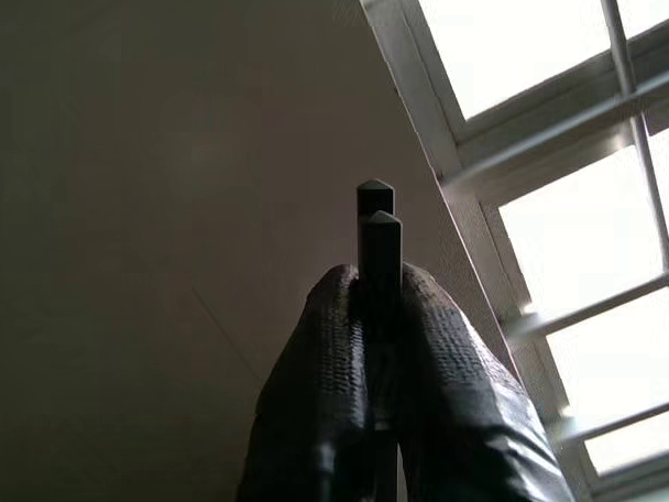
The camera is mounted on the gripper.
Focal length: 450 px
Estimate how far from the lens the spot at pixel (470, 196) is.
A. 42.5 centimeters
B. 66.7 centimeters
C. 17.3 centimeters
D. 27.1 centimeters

A. 42.5 centimeters

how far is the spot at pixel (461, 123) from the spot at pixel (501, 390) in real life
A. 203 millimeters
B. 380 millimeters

B. 380 millimeters

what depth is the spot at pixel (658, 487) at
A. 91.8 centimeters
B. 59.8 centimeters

B. 59.8 centimeters

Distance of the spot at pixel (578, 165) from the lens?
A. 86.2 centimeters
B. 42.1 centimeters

B. 42.1 centimeters

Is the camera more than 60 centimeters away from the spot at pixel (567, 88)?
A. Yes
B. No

B. No

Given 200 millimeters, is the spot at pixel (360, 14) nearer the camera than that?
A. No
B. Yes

A. No

